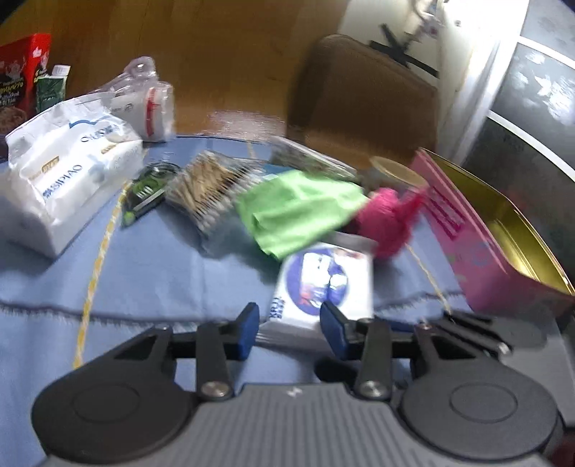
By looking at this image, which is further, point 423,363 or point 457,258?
point 457,258

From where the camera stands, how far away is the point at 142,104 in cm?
28.5

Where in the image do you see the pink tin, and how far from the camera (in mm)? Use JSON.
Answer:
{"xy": [503, 230], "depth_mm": 476}

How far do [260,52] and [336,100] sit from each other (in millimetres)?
169

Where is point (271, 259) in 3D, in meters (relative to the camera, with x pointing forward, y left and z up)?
(0.213, 0.018, -0.011)

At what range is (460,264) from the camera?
27.6 centimetres

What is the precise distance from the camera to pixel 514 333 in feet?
0.420

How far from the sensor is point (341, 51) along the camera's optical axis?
39.3cm

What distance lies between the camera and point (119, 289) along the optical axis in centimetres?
15.0

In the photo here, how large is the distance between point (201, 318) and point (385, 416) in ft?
0.437

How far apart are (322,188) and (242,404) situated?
209 millimetres

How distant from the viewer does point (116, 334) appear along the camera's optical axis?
12.7 cm

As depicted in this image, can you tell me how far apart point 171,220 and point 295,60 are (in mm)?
385

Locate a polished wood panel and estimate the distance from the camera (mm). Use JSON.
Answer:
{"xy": [216, 54], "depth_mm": 352}

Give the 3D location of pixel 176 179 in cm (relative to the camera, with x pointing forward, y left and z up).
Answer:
(21.6, 10.4, 5.9)

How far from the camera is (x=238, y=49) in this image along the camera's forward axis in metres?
0.358

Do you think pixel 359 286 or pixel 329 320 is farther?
pixel 359 286

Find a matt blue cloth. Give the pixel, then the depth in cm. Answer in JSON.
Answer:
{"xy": [144, 266], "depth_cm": 17.1}

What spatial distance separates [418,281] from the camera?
24.9 cm

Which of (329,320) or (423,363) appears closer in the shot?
(423,363)
